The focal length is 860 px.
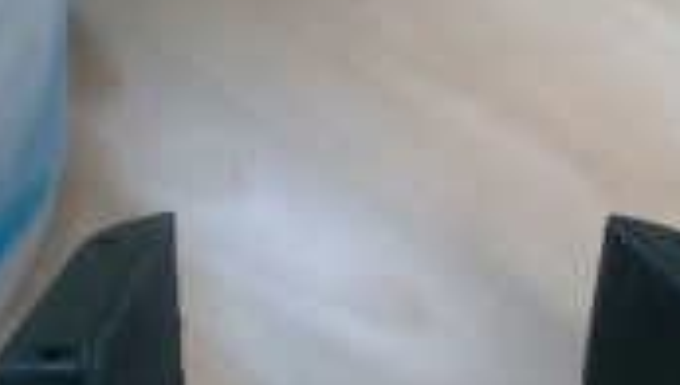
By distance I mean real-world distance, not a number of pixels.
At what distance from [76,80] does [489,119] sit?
98mm

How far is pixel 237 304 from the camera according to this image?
17.0 centimetres

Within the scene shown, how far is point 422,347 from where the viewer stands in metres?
0.17

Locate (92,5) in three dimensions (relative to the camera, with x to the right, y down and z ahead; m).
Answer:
(-0.063, -0.047, 0.218)

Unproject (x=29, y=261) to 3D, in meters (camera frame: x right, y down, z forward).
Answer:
(-0.064, 0.014, 0.172)

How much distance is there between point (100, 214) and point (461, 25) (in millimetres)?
98

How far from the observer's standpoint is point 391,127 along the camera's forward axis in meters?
0.20

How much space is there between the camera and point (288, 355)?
0.16 metres

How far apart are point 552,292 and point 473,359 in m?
0.02

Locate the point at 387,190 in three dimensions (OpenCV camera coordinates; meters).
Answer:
(0.010, 0.000, 0.186)

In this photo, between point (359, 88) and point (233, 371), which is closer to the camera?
point (233, 371)

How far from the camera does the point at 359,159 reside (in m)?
0.19

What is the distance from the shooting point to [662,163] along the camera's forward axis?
0.623 ft

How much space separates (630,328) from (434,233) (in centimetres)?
9.2

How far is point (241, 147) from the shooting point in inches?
7.57

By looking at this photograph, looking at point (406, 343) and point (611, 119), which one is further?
point (611, 119)

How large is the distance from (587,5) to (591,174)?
2.05 inches

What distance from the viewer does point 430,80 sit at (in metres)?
0.20

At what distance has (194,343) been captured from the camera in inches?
6.51

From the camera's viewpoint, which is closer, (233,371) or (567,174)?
(233,371)
